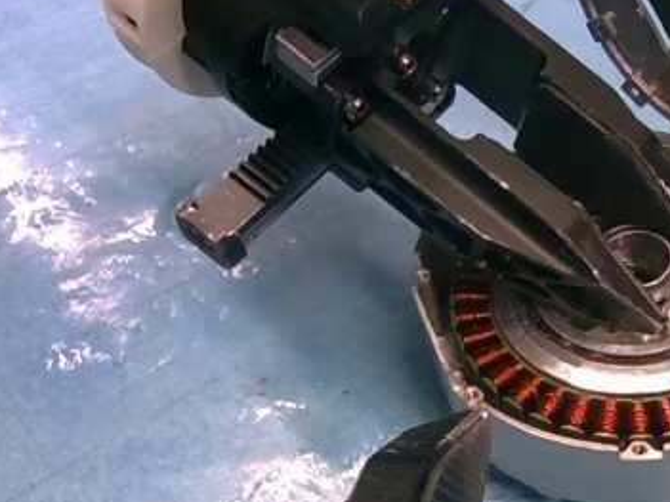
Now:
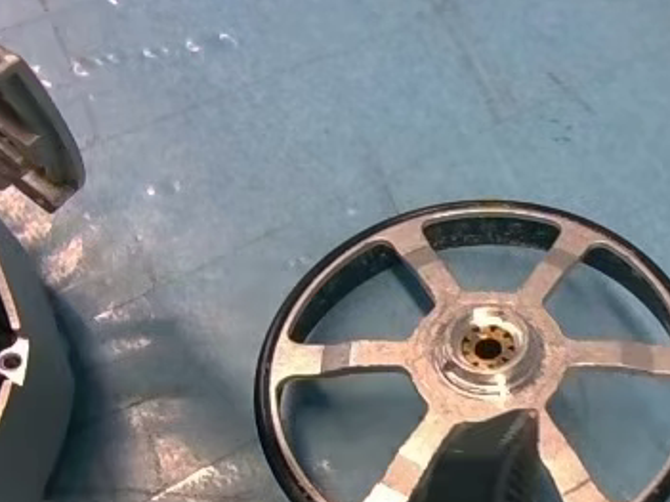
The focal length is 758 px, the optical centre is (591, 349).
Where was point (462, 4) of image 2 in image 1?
out of view
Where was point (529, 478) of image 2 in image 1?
on the gripper
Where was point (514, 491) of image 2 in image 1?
on the gripper
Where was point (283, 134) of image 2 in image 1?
out of view
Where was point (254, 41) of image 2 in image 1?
out of view
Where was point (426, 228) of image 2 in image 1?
out of view
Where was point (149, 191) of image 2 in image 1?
out of view
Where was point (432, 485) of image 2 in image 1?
on the gripper
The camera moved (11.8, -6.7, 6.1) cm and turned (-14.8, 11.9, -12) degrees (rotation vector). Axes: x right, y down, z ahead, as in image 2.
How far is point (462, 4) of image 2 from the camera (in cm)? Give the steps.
Same point in image 1: out of view, so can't triangulate
Depth by eye ~ 22.3 cm
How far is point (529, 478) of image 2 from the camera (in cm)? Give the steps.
Same point in image 1: it moves with the camera, so can't triangulate
Depth by eye ~ 9.0 cm
